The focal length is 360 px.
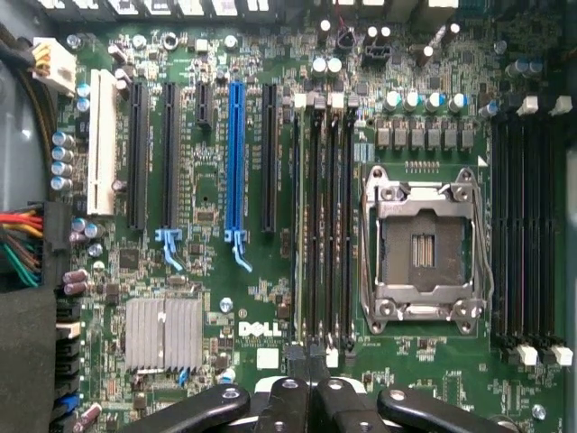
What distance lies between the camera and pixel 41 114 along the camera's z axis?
21.5 centimetres

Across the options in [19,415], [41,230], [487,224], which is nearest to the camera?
[19,415]

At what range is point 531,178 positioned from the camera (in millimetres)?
220

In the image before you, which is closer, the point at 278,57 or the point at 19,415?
the point at 19,415

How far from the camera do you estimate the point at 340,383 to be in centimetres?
10.0

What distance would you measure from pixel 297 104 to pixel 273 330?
0.137m

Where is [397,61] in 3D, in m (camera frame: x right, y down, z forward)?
(0.069, -0.101, 0.223)

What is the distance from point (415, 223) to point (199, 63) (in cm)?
16.9

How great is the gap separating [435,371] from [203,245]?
0.165 metres

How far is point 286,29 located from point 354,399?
0.216 meters

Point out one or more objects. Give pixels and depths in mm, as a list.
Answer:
- heatsink (163, 333): 214 mm

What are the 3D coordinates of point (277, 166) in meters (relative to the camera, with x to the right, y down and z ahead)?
(-0.007, -0.034, 0.222)

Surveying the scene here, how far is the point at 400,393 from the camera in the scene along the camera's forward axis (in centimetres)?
9.0

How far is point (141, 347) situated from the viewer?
0.213 metres

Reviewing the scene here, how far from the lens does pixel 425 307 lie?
0.216 metres

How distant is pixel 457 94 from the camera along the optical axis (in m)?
0.224

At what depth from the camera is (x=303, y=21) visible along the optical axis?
22.5cm

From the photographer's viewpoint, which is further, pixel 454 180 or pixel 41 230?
pixel 454 180
